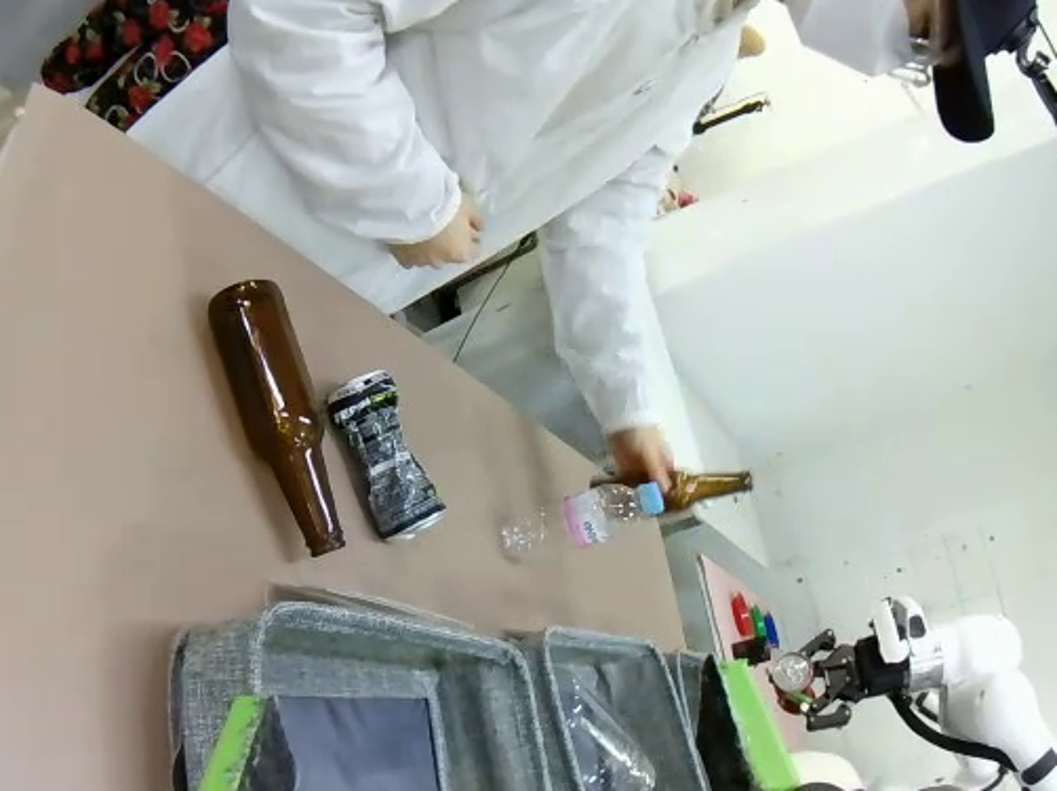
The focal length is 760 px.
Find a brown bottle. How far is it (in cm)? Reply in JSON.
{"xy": [249, 320], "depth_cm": 49.3}
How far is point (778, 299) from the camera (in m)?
2.465
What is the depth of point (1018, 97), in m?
1.791
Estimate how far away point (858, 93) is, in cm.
244.0
